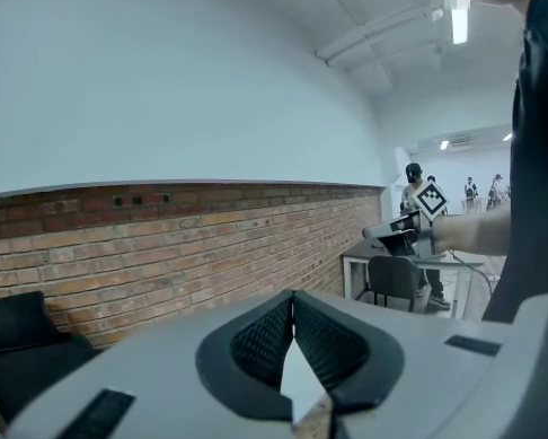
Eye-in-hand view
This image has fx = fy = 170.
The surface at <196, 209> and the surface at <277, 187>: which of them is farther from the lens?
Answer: Looks like the surface at <277, 187>.
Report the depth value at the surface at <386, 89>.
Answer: 2.13 m.
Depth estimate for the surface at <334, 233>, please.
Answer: Somewhere near 1.53 m.
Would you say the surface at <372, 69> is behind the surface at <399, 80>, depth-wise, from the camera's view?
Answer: No
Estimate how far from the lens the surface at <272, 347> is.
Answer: Somewhere near 0.09 m.
